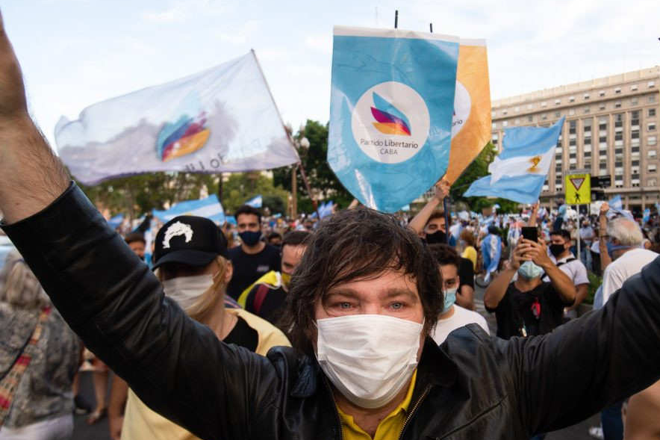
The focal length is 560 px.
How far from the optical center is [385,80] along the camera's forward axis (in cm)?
413

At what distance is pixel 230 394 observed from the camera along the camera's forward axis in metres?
1.37

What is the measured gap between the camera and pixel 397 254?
5.02 feet

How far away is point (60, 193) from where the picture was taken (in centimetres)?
114

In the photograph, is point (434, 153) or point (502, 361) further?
point (434, 153)

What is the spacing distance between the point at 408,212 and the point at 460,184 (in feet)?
28.5

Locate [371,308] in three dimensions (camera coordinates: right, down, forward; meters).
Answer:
(0.11, 0.23, 1.47)

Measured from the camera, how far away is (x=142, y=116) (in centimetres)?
705

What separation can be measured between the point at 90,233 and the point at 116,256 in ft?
0.24

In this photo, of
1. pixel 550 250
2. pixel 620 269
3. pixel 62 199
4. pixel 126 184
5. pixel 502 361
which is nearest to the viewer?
pixel 62 199

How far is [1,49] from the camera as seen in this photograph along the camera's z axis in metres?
1.08

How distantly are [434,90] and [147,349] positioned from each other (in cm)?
338

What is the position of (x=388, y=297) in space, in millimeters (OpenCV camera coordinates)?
(159, 207, 1481)

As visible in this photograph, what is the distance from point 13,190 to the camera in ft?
3.63

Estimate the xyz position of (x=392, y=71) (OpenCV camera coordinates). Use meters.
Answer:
(0.47, -1.11, 4.14)

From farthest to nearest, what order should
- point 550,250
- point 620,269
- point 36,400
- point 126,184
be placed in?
point 126,184 > point 550,250 > point 620,269 > point 36,400

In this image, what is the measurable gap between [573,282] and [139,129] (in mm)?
5252

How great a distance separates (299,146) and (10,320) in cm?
1548

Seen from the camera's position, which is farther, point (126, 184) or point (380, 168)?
point (126, 184)

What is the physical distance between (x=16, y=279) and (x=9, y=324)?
0.25 metres

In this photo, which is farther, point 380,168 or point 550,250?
point 550,250

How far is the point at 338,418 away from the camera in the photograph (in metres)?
1.42

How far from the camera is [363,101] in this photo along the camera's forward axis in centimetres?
411
